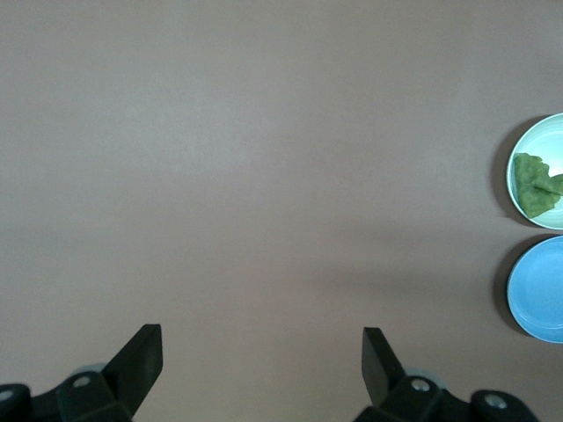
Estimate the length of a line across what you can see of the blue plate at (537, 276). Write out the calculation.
True size: about 16.9 cm
Edges: (535, 245), (535, 337)
Size in pixels = 337 - 245 = 92 px
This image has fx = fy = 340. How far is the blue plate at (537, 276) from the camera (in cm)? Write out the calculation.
Distance = focal length * true size / size in pixels = 340 * 16.9 / 92 = 62.5 cm
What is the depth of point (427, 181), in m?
0.61
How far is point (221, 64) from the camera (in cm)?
59.4
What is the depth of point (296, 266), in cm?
62.9
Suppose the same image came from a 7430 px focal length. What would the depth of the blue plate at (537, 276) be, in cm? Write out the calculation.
Distance = focal length * true size / size in pixels = 7430 * 16.9 / 92 = 1364.9 cm
